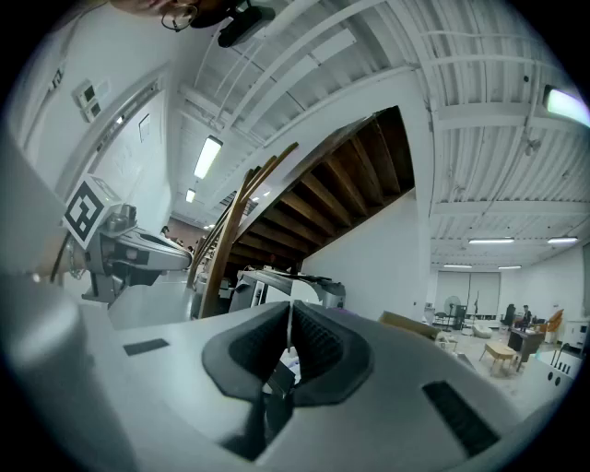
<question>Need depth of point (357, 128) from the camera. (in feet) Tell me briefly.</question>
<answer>3.0 ft or so.</answer>
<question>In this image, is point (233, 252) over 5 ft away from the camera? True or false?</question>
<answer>True.</answer>
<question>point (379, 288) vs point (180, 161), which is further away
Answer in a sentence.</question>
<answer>Point (180, 161) is further away.</answer>
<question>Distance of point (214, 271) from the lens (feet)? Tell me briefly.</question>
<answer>4.9 ft from the camera.</answer>
